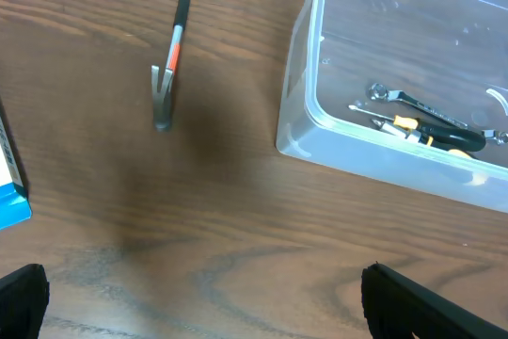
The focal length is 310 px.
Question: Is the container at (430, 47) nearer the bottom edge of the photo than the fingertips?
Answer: No.

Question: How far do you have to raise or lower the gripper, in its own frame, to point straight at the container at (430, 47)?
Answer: It's 4.4 centimetres up in the gripper's frame.

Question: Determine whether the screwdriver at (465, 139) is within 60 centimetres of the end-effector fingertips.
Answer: yes

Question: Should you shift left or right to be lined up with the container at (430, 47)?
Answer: Should be right.

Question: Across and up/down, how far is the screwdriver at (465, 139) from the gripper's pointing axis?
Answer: Go 26.2 centimetres right and 3.9 centimetres down.

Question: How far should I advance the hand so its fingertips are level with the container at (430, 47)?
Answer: Approx. 32.5 centimetres.

